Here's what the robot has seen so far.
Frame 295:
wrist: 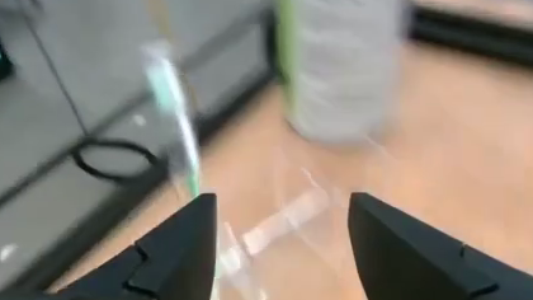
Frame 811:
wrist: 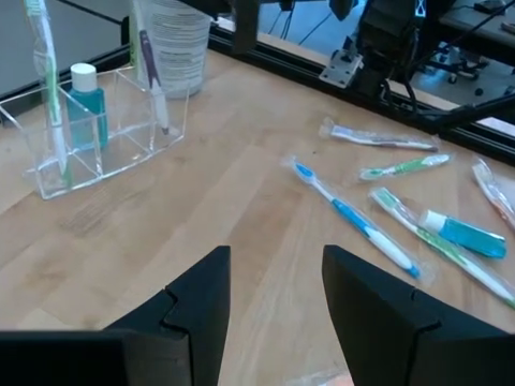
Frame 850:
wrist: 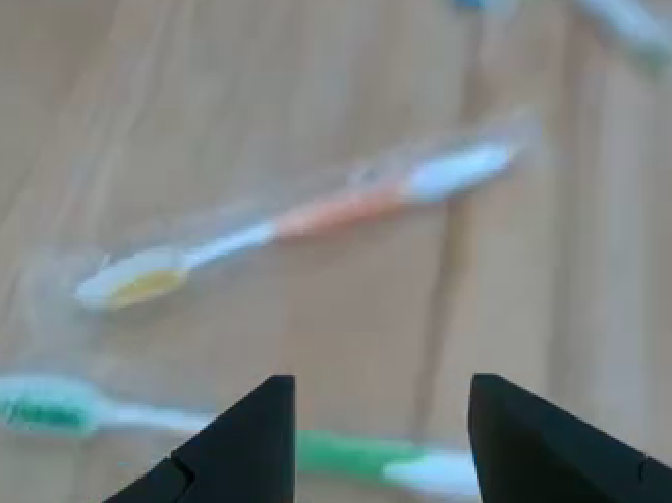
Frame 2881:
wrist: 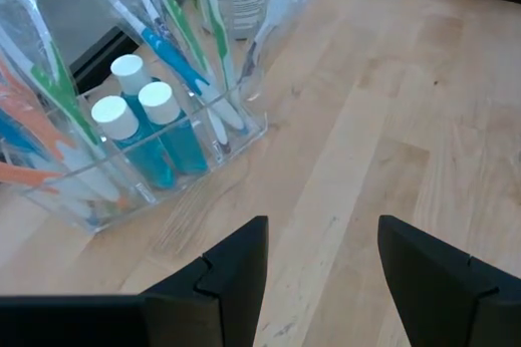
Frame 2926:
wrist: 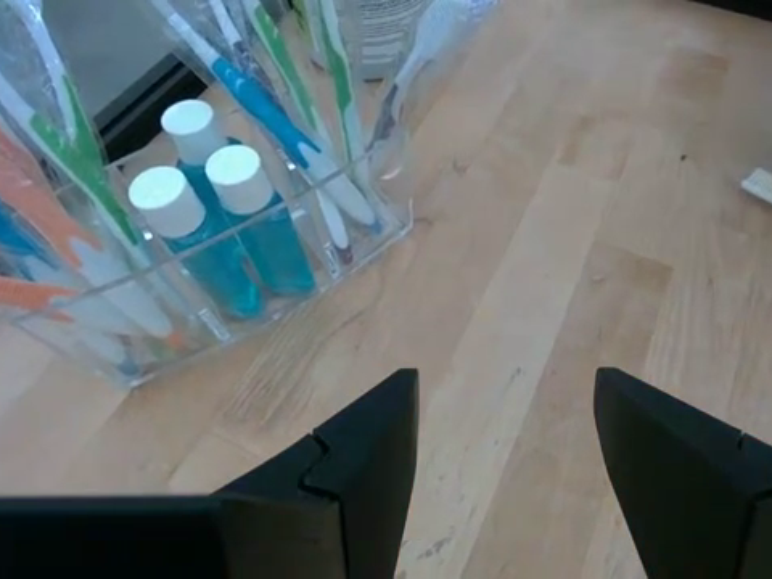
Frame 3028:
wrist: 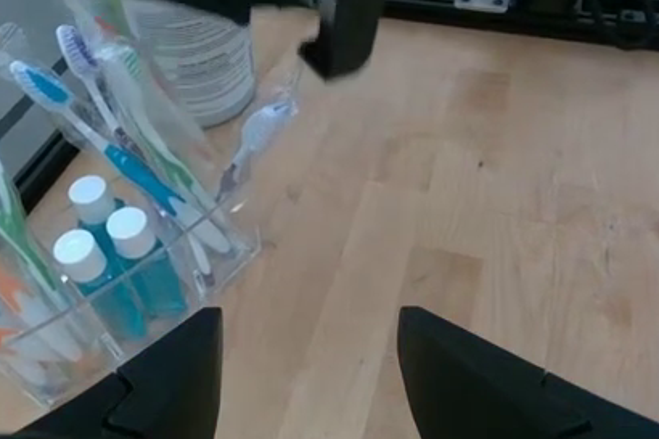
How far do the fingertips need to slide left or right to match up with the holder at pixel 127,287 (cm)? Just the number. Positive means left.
+8.7
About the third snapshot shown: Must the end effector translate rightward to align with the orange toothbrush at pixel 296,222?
Nope.
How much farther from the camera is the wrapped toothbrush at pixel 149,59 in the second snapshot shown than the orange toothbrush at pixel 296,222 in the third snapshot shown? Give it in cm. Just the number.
14.8
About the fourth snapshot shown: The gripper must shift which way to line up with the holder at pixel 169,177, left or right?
left
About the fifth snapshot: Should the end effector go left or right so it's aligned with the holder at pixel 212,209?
left
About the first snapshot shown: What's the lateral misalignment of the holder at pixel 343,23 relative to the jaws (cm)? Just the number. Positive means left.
-6.6
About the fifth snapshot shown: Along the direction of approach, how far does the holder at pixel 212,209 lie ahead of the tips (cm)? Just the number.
12.9
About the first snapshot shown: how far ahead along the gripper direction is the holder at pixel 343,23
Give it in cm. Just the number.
23.0
